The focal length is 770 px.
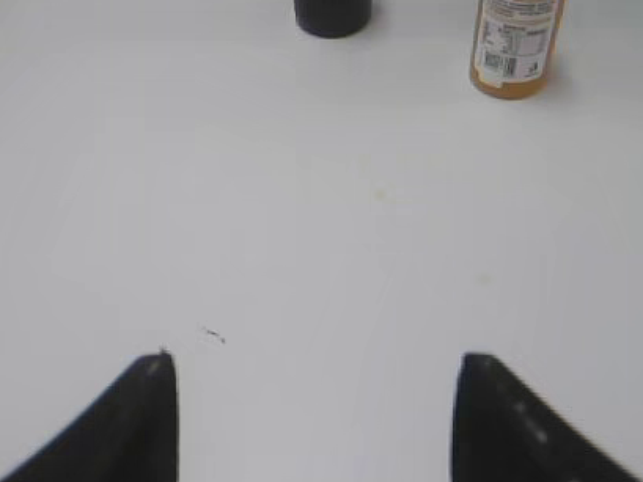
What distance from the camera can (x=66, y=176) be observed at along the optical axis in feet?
1.557

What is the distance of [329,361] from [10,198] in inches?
8.75

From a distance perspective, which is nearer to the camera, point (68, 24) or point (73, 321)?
point (73, 321)

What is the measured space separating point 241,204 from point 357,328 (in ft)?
0.365

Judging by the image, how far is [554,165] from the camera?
0.476 meters

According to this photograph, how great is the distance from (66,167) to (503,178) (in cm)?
27.1

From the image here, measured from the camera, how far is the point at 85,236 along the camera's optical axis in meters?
0.444

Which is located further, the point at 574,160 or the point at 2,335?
the point at 574,160

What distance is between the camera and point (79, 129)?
1.651 ft

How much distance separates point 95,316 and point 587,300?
0.259m

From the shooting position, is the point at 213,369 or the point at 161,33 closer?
the point at 213,369

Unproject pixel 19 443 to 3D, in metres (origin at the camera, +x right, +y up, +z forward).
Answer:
(-0.141, -0.094, 0.363)

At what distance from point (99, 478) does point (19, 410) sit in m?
0.320

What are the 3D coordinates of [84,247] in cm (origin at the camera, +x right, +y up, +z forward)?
(-13.6, -0.4, 43.9)

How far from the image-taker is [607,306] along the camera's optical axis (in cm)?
40.8

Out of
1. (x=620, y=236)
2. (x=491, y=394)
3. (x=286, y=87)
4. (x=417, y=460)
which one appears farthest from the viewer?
(x=286, y=87)

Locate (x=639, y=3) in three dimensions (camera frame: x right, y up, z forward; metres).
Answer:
(0.240, 0.180, 0.587)

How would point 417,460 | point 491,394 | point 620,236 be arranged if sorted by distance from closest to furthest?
1. point 491,394
2. point 417,460
3. point 620,236

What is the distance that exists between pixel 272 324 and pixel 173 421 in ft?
0.953

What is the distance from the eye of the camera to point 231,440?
1.195 feet

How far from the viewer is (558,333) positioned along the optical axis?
398mm

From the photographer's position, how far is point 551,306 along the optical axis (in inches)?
16.10

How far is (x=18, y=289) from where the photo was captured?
1.378 ft
